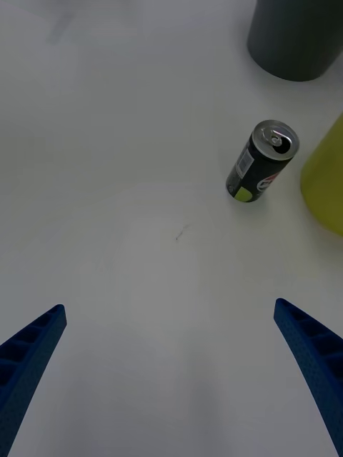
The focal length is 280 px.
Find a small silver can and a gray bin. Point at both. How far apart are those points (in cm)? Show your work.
Small silver can: pixel (260, 163), depth ≈ 30.2 cm
Gray bin: pixel (297, 36), depth ≈ 41.2 cm
Gap in the image plane ≈ 23.6 cm
Depth gap = 41.2 − 30.2 = 11.0 cm
Straight-line distance = √(gap in the image plane² + depth gap²) = √(23.6² + 11.0²) = 26.0 cm
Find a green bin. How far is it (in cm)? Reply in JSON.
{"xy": [326, 179], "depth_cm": 34.2}
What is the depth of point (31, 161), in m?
0.354
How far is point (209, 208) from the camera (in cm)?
37.0
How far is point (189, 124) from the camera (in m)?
0.417
